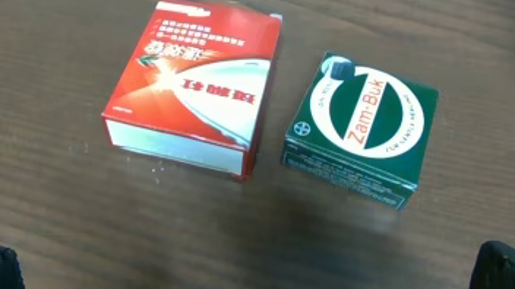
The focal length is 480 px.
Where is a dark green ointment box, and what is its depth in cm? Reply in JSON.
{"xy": [360, 124], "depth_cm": 22.7}
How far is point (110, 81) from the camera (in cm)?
27.0
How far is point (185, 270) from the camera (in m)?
0.208
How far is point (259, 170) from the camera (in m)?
0.240
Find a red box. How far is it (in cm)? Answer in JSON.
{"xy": [185, 101], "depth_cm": 22.7}
